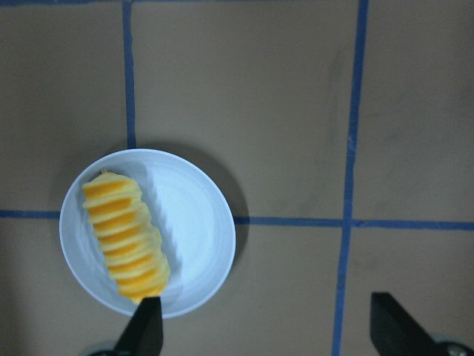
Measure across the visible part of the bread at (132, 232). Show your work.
Real size ≈ 5.9 cm
Endpoints: (99, 245), (152, 225)
Apparent size = sqrt((152 - 99)^2 + (245 - 225)^2) = 57 px
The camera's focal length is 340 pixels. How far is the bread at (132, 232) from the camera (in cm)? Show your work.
Distance from the camera = focal length * real size / apparent size = 340 * 5.9 / 57 = 35.2 cm
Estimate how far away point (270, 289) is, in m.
0.42
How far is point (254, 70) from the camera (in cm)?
36.8
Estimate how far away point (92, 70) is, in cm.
38.1
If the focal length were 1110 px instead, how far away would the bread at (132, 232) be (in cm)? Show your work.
Distance from the camera = focal length * real size / apparent size = 1110 * 5.9 / 57 = 114.9 cm
